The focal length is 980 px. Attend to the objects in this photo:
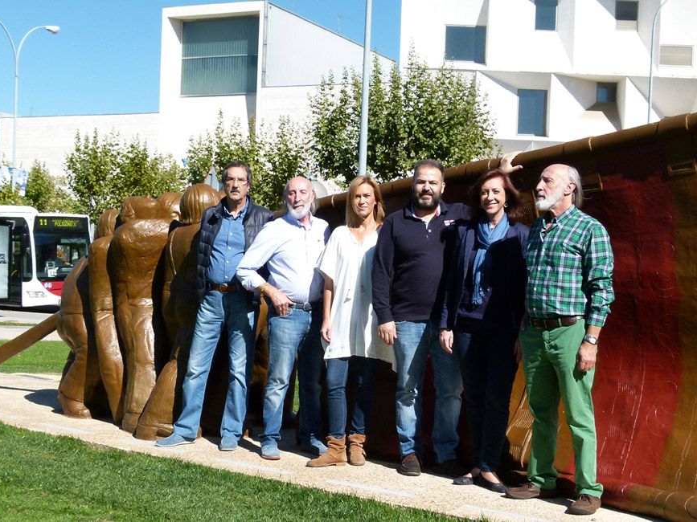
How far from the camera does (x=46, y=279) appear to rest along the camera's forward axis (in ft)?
91.6

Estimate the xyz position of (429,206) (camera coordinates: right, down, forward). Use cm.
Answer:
(48, -32, 578)

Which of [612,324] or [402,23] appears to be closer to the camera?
[612,324]

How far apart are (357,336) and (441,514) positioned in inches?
62.0

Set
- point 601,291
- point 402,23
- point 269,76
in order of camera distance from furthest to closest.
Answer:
1. point 269,76
2. point 402,23
3. point 601,291

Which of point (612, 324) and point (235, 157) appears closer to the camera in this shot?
point (612, 324)

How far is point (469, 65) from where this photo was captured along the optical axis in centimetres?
3943

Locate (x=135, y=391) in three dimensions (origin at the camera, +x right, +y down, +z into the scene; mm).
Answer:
(-1625, 996, 7514)

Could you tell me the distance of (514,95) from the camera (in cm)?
3985

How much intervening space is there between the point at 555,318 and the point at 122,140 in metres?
48.5

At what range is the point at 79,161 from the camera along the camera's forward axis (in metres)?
33.2

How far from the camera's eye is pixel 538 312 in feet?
16.2

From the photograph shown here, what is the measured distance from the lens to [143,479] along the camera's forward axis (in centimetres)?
560

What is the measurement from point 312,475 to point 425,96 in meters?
19.7

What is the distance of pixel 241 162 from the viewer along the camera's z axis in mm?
7069

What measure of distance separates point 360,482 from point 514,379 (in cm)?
113

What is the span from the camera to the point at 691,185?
16.3 feet

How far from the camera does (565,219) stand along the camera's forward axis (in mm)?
4971

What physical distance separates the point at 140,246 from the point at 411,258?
277 cm

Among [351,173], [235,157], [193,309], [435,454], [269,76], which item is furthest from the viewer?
[269,76]

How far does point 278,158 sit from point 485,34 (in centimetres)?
1555

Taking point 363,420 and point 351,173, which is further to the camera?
point 351,173

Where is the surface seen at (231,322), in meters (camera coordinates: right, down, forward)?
(-0.80, 0.42, 6.74)
